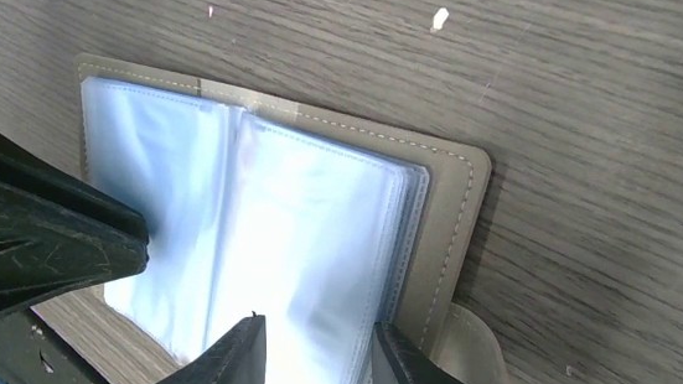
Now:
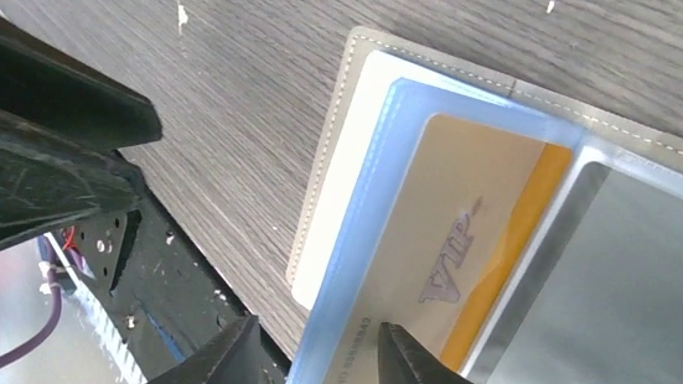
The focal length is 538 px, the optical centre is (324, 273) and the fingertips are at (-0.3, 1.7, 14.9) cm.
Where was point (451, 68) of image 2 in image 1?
[153, 79]
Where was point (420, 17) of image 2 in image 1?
[126, 37]
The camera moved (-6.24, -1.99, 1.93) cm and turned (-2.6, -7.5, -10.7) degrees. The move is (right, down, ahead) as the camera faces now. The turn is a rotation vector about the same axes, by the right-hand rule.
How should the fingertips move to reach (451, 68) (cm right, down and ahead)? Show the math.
In image 1: (153, 79)
Lens distortion: small
Without the rotation = (153, 79) rotated by (2.6, 7.5, 10.7) degrees = (265, 35)
Parallax in x = 265 − 451 = -186 px
Pixels from centre = 265 − 324 = -59 px
Depth = (focal length × move right − pixels from centre × move ahead) / parallax = (538 × (-6.24) − (-59) × 1.93) / (-186) = (-3357.12 − (-113.87)) / (-186) = -3243.25 / (-186) = 17.4 cm
Right of the camera = (x − centre x) × depth / focal length = (451 − 324) × 17.4 / 538 = 4.1 cm
Down from the camera = (y − centre y) × depth / focal length = (68 − 273) × 17.4 / 538 = -6.6 cm
Offset = (right, down, depth) − fingertips = (4.1, -6.6, 17.4) − (-0.3, 1.7, 14.9) = (4.4, -8.3, 2.5) cm
Is that point where the fingertips would close? no
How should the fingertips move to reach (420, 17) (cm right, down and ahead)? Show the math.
In image 1: (126, 37)
Lens distortion: small
Without the rotation = (126, 37) rotated by (2.6, 7.5, 10.7) degrees = (247, -10)
Parallax in x = 247 − 420 = -173 px
Pixels from centre = 247 − 324 = -77 px
Depth = (focal length × move right − pixels from centre × move ahead) / parallax = (538 × (-6.24) − (-77) × 1.93) / (-173) = (-3357.12 − (-148.61)) / (-173) = -3208.51 / (-173) = 18.5 cm
Right of the camera = (x − centre x) × depth / focal length = (420 − 324) × 18.5 / 538 = 3.3 cm
Down from the camera = (y − centre y) × depth / focal length = (17 − 273) × 18.5 / 538 = -8.8 cm
Offset = (right, down, depth) − fingertips = (3.3, -8.8, 18.5) − (-0.3, 1.7, 14.9) = (3.6, -10.5, 3.6) cm
Is that point where the fingertips would close? no
